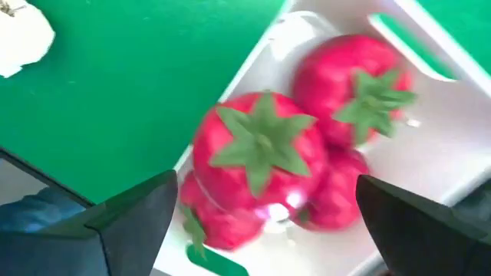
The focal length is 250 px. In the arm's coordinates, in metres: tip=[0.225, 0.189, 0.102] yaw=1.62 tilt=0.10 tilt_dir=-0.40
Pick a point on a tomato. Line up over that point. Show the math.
Tomato: pixel (348, 73)
Where the gripper would land: (267, 155)
Offset right in the image ≈ 0.046 m
Offset up in the image ≈ 0.038 m
Image right, in the arm's axes = (cos(yaw), sin(yaw)) = (cos(1.62), sin(1.62)) = (-0.049, 0.999)
Image up, in the arm's axes = (-sin(yaw), cos(yaw)) = (-0.999, -0.049)
Move = offset right × image right + offset up × image up = 0.046 × (-0.049, 0.999) + 0.038 × (-0.999, -0.049) = (-0.040, 0.044) m
New position = tip + move = (0.225, 0.189) + (-0.040, 0.044) = (0.185, 0.233) m
Length of the move = √((-0.040)² + 0.044²) = 0.059 m
Lined up already (within 0.02 m)? 0.059 ≥ 0.02, so no
